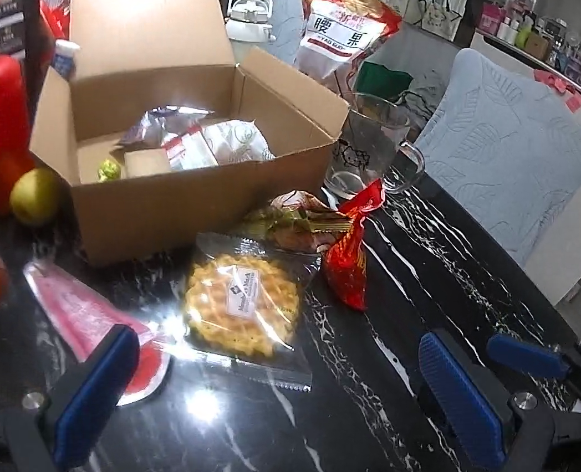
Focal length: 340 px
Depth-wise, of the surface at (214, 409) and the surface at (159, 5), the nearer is the surface at (214, 409).
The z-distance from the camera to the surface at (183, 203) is 0.254 meters.
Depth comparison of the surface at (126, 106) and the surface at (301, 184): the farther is the surface at (126, 106).
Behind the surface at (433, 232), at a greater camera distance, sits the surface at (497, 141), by 0.268 meters.
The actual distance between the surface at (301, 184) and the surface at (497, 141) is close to 0.603 meters.
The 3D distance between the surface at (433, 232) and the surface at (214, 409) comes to 0.318 meters.
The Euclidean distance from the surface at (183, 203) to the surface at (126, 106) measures 0.239 meters.
